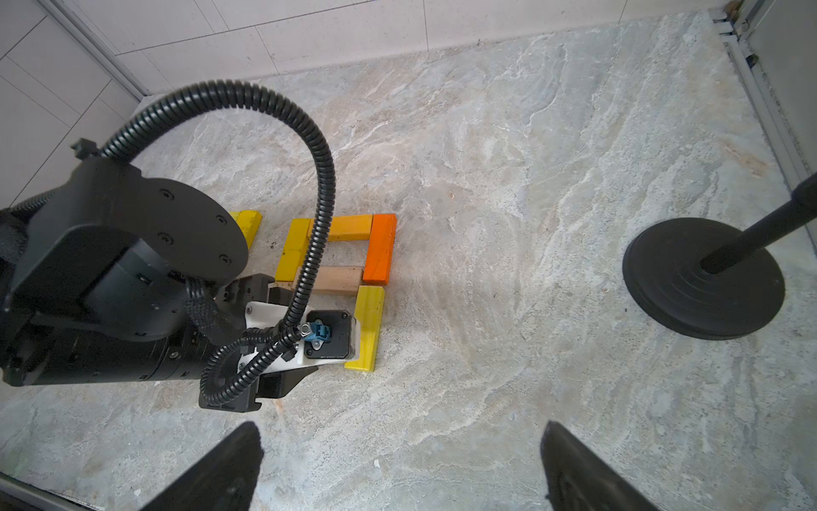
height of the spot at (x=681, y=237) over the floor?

1.6 cm

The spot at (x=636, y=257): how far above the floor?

1.7 cm

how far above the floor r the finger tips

20.4 cm

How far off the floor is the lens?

31.0 cm

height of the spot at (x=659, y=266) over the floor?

1.7 cm

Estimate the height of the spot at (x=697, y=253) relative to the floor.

1.6 cm

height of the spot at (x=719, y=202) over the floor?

0.0 cm

